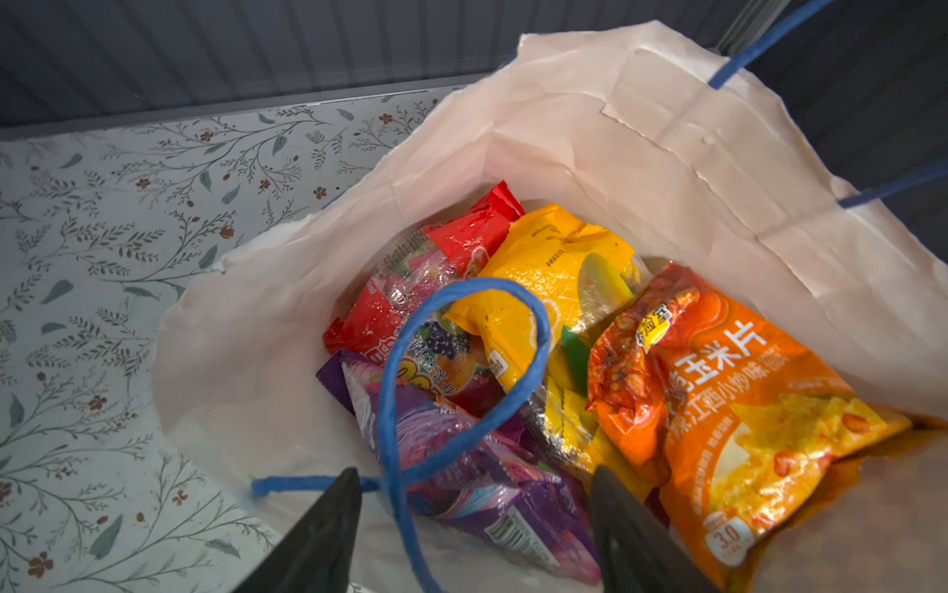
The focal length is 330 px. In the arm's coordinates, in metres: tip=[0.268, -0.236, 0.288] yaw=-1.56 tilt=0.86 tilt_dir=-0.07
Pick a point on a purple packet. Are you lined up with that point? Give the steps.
Purple packet: at (492, 495)
Where the gripper would land if lowered vertically: (445, 456)
Gap right in the image ≈ 0.016 m
Gap up in the image ≈ -0.009 m
Image right, in the arm's axes = (cos(yaw), sin(yaw)) = (cos(-1.56), sin(-1.56)) = (0.011, -1.000)
Image up, in the arm's axes = (-sin(yaw), cos(yaw)) = (1.000, 0.011)
Move = gap right * image right + gap up * image up = 0.016 * (0.011, -1.000) + (-0.009) * (1.000, 0.011) = (-0.009, -0.016) m
New position = tip + move = (0.268, -0.236) + (-0.009, -0.016) = (0.259, -0.252) m
Distance to move = sqrt((-0.009)^2 + (-0.016)^2) = 0.018 m
Lined up (within 0.02 m)? 0.018 < 0.02, so yes
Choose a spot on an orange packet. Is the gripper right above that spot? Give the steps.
Orange packet: at (709, 390)
Where the gripper would land if lowered vertically: (445, 456)
Gap right in the image ≈ 0.129 m
Gap up in the image ≈ 0.035 m
Image right, in the arm's axes = (cos(yaw), sin(yaw)) = (cos(-1.56), sin(-1.56)) = (0.011, -1.000)
Image up, in the arm's axes = (-sin(yaw), cos(yaw)) = (1.000, 0.011)
Move = gap right * image right + gap up * image up = 0.129 * (0.011, -1.000) + 0.035 * (1.000, 0.011) = (0.036, -0.129) m
New position = tip + move = (0.268, -0.236) + (0.036, -0.129) = (0.304, -0.365) m
Distance to move = sqrt(0.036^2 + (-0.129)^2) = 0.134 m
Lined up (within 0.02 m)? 0.134 >= 0.02, so no
